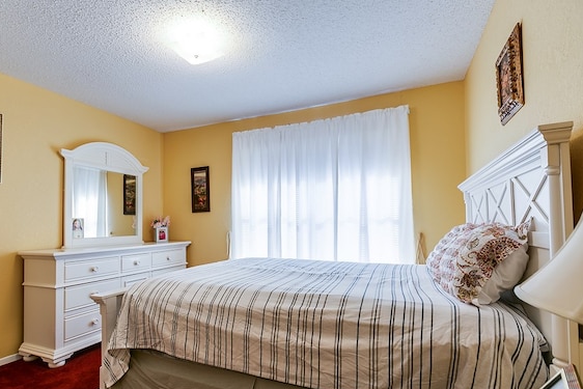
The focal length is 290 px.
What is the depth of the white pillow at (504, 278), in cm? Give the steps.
Endpoints: (527, 246), (472, 302)
Actual span ~ 31.0 cm
Span in the image = sqrt((527 - 472)**2 + (302 - 246)**2) = 78 px
Depth = focal length * actual span / span in the image = 290 * 31.0 / 78 = 115.3 cm
